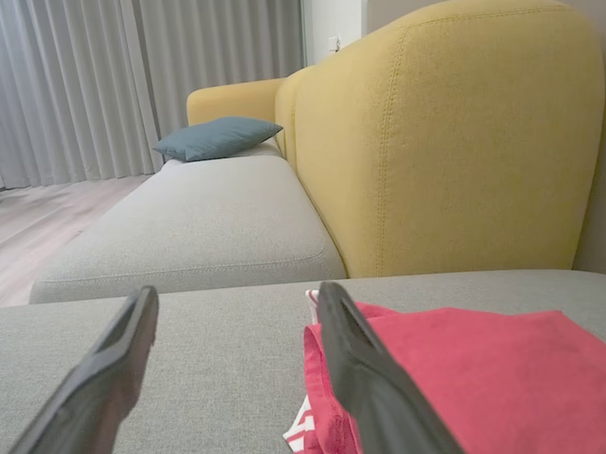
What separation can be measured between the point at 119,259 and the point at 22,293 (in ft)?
3.285

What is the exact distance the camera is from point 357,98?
2.027 feet

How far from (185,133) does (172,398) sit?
1739 mm

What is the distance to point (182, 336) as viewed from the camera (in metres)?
0.349

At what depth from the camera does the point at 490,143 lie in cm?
55.4

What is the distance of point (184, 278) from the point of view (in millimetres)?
623

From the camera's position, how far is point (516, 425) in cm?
21.0

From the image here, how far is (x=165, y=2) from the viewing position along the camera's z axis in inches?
132.34

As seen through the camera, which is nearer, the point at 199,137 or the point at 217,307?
the point at 217,307

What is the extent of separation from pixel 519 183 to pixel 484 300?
8.88 inches

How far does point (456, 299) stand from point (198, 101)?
9.078 feet

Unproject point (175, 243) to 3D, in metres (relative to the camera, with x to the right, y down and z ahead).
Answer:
(-0.225, 0.028, 0.680)

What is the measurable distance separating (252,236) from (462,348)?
47.6cm

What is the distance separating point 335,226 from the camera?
31.22 inches

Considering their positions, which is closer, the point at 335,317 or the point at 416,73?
the point at 335,317

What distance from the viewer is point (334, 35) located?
233.1 cm

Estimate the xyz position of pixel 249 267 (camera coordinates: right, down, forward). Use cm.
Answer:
(-8.7, 6.6, 63.8)

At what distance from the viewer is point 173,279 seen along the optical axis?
2.038ft

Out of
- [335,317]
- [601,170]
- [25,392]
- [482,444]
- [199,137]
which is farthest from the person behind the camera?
[199,137]

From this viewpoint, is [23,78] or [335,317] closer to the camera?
[335,317]

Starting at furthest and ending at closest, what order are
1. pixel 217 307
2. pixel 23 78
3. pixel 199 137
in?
1. pixel 23 78
2. pixel 199 137
3. pixel 217 307

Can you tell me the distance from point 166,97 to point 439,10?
345.7 centimetres

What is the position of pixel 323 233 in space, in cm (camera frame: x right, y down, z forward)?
(3.6, 1.4, 75.7)
